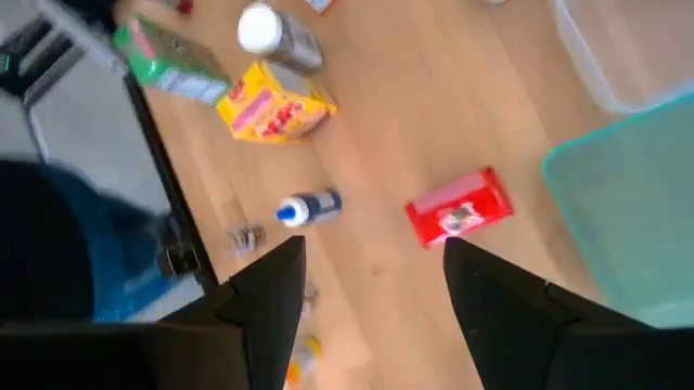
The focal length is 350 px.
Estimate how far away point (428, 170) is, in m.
0.393
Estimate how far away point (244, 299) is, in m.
0.066
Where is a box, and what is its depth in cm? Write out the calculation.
Location: (275, 106)
Opposite edges: (243, 139), (304, 78)
Apparent span = sqrt((304 - 243)^2 + (139 - 78)^2) = 86 px
Real span: about 8.9 cm
Depth = focal length * real span / apparent span = 350 * 8.9 / 86 = 36.2 cm
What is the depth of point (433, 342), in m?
0.406
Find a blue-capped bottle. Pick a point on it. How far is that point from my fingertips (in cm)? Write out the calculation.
Where the fingertips would meet: pixel (379, 252), depth: about 10.9 cm
Blue-capped bottle: pixel (311, 207), depth: about 36.8 cm
Ahead = object depth - fingertip depth = 36.8 - 10.9 = 25.9 cm
Right of the fingertips: about -4.5 cm
Down from the fingertips: about -0.3 cm
Straight-line distance = sqrt(ahead^2 + right^2 + down^2) = sqrt(25.9^2 + (-4.5)^2 + (-0.3)^2) = 26.3 cm
